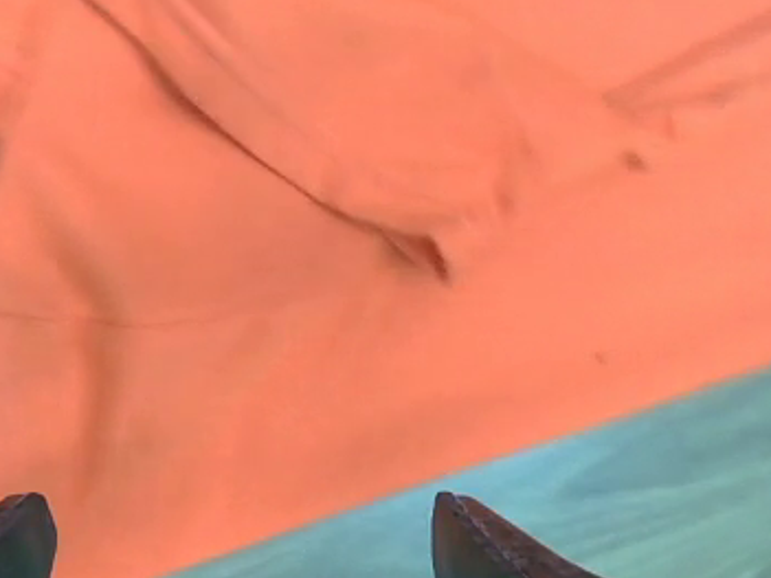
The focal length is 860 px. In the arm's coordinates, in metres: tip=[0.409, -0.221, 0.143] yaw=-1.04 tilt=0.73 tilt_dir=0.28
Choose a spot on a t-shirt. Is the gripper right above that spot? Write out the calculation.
T-shirt: pixel (284, 201)
Where the gripper would land: (169, 399)
Error right in the image ≈ 0.035 m
Error up in the image ≈ 0.060 m
Image right, in the arm's axes = (cos(yaw), sin(yaw)) = (cos(-1.04), sin(-1.04)) = (0.506, -0.862)
Image up, in the arm's axes = (-sin(yaw), cos(yaw)) = (0.862, 0.506)
Move = error right × image right + error up × image up = 0.035 × (0.506, -0.862) + 0.060 × (0.862, 0.506) = (0.069, 0.000) m
Goal = tip + move = (0.409, -0.221) + (0.069, 0.000) = (0.478, -0.221) m
Length of the move = √(0.069² + 0.000²) = 0.069 m
Lined up (within 0.02 m)? 0.069 ≥ 0.02, so no
